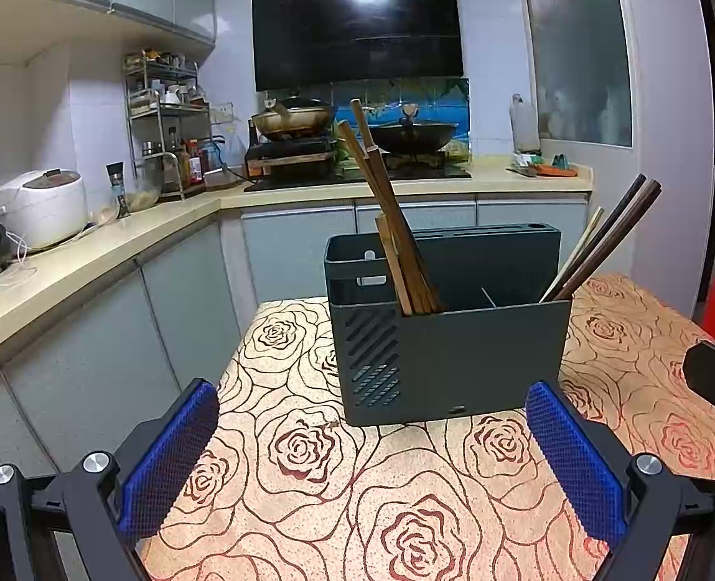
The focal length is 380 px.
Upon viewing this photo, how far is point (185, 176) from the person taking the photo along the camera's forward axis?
128.4cm

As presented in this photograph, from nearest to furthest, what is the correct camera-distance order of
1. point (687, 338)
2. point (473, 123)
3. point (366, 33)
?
point (687, 338) < point (366, 33) < point (473, 123)

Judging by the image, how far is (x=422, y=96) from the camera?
145.6 centimetres

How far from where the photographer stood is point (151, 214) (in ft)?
3.413

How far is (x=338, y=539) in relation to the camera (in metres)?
0.232

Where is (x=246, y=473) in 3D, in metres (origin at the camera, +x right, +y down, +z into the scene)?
(-0.096, 0.158, 0.295)

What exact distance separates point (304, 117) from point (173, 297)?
738 mm

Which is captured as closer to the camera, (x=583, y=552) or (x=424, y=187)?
(x=583, y=552)

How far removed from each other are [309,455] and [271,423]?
6.1 cm

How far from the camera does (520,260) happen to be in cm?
32.4

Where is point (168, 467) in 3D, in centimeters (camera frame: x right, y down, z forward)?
(-4.5, 4.2, 7.7)

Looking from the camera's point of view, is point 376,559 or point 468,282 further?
point 468,282

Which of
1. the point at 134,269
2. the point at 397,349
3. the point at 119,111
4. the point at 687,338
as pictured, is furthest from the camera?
the point at 119,111

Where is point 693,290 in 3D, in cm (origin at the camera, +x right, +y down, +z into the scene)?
(102.1, 1.2, 83.6)

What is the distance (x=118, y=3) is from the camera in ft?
2.421

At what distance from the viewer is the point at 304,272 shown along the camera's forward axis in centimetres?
122.0

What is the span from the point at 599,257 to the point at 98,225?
47.38 inches

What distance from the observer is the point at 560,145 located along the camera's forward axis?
3.969ft

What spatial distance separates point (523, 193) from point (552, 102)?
54.5cm

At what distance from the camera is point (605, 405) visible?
314 millimetres

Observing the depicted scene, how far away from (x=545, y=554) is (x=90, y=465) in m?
0.266

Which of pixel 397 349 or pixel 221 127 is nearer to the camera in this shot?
pixel 397 349

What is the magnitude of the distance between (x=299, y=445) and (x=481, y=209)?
0.952 meters
